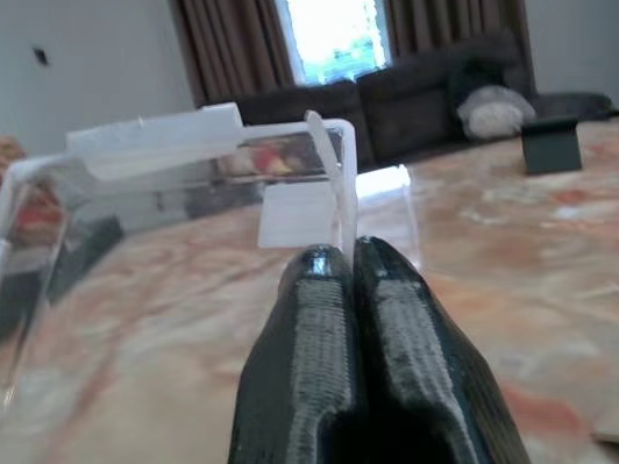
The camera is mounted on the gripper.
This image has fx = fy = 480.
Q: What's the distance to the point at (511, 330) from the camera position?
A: That's 320 millimeters.
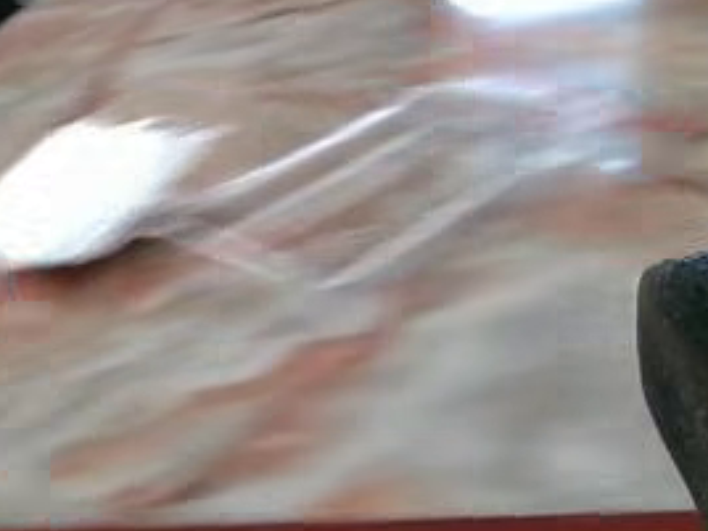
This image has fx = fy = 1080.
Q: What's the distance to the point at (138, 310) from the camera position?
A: That's 387 millimeters.
